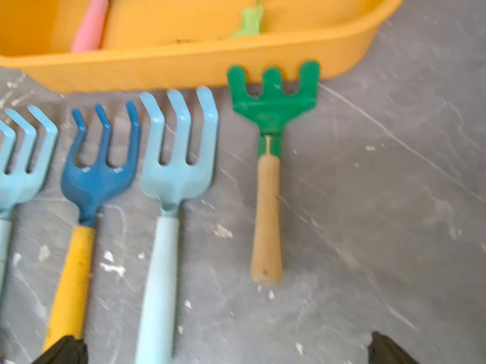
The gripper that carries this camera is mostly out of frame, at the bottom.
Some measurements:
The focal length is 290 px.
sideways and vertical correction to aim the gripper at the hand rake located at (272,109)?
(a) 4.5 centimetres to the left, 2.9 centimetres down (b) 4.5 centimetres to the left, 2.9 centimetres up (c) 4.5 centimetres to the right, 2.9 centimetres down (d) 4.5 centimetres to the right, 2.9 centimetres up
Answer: d
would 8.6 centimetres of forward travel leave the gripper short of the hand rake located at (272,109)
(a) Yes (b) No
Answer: a
